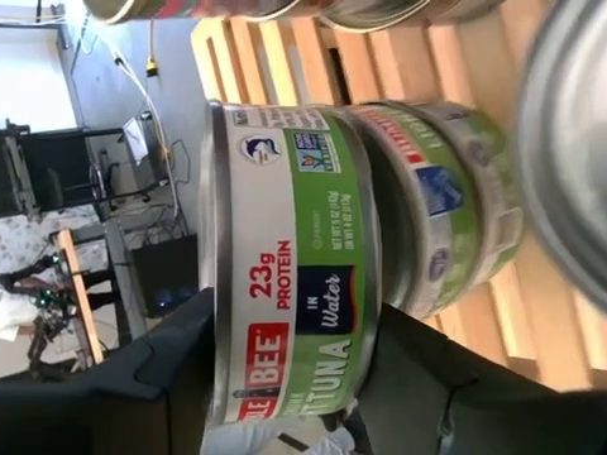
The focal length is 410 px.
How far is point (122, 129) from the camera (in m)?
3.239
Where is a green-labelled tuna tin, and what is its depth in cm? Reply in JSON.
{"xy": [448, 228], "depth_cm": 11.1}
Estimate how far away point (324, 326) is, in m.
0.081
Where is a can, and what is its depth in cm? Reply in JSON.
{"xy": [290, 259], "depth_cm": 7.9}
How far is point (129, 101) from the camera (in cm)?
324.4
